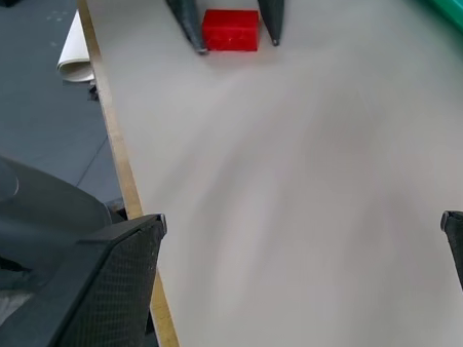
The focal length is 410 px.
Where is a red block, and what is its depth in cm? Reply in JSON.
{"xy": [229, 29], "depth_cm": 23.2}
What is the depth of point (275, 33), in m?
0.245
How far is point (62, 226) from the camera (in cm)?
38.1
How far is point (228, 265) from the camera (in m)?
0.172
